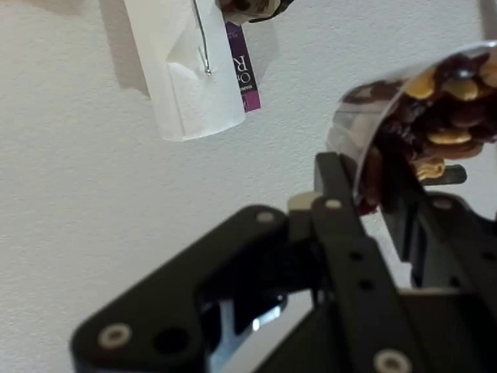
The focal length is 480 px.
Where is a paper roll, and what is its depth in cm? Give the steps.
Pixel: (197, 101)
Edges: (137, 51), (225, 29)
Span in pixels = √((225 − 137)² + (51 − 29)²) = 91 px
True span ≈ 13.9 cm
Distance = focal length × true span / span in pixels = 480 × 13.9 / 91 = 73.3 cm
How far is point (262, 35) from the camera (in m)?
0.97
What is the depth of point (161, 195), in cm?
97.9
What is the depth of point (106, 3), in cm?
92.3
